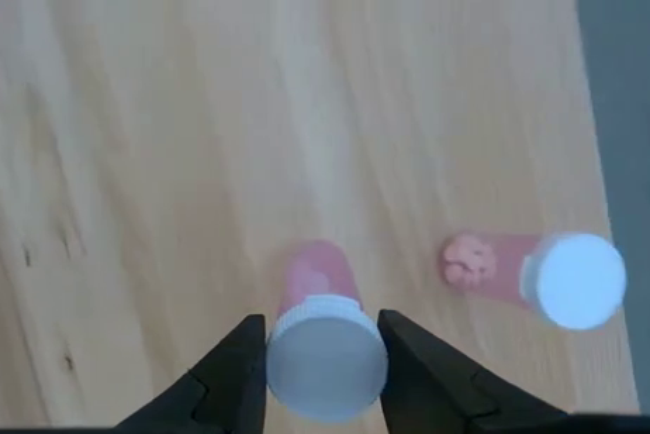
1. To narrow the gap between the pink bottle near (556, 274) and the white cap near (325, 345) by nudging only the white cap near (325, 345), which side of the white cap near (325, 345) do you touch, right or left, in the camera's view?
Left
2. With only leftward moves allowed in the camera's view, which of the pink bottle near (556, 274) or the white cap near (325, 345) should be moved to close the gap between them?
The pink bottle
